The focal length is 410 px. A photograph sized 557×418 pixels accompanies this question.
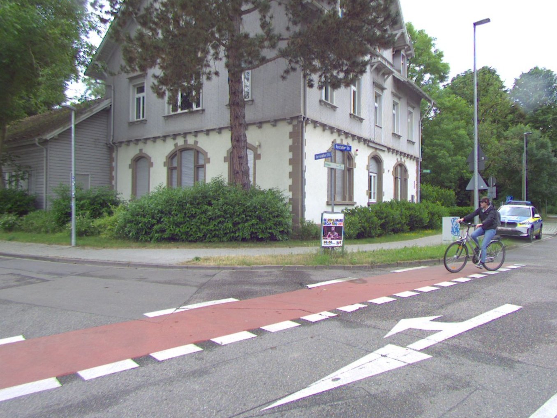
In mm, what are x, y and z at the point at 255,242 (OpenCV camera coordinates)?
(-790, 1080, 13659)

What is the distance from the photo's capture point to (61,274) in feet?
29.7

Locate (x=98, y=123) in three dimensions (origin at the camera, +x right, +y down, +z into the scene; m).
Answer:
(-10.32, -4.72, 23.18)

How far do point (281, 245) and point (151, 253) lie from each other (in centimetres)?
421

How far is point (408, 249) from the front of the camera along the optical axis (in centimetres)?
1239

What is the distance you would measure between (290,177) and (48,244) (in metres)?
9.17

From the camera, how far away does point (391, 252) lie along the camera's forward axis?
11.5 m

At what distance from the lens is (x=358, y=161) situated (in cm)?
2097

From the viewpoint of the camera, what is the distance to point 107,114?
23.5 meters

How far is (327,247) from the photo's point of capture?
36.4ft

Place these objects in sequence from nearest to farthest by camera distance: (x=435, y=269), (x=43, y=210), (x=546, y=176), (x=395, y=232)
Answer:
(x=435, y=269) < (x=395, y=232) < (x=43, y=210) < (x=546, y=176)

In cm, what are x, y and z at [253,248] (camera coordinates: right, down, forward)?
(-79, 119, 1290)

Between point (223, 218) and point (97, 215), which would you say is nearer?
point (223, 218)

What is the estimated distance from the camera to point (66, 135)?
21627 millimetres

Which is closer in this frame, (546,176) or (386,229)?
(386,229)

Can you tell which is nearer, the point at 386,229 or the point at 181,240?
the point at 181,240

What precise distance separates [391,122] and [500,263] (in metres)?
15.1

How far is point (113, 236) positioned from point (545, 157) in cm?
5041

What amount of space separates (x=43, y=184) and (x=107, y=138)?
442 centimetres

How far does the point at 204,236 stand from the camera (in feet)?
44.9

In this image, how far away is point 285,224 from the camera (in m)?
14.0

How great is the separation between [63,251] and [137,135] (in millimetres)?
10930

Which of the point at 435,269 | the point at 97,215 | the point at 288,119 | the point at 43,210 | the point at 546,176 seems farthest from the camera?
the point at 546,176
